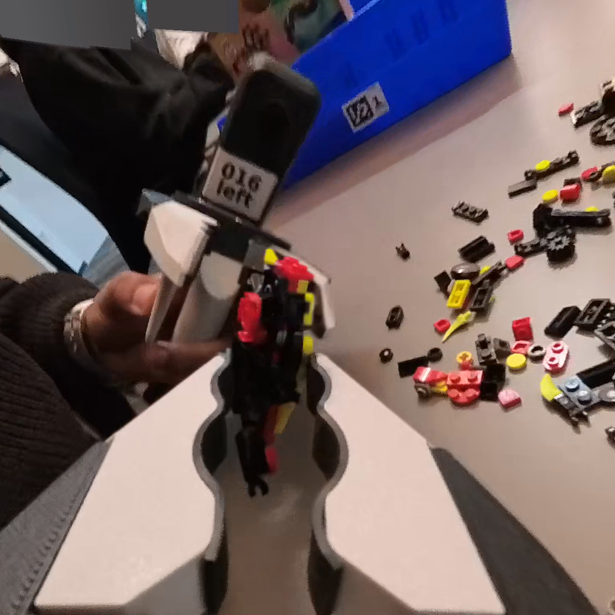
Which is nearer in depth, pixel 317,230 or pixel 502,154?
Answer: pixel 502,154
What's farther from the viewpoint: pixel 334,340 or pixel 325,298?
Answer: pixel 334,340
Give me the range from the camera to pixel 122,229. (Unit: m)
Answer: approximately 1.010 meters
Along the viewing direction, how far away is pixel 190,75 in m?
Answer: approximately 0.944 meters
Looking at this photo, what's the depth of pixel 170,50 in m?
Answer: approximately 1.002 meters
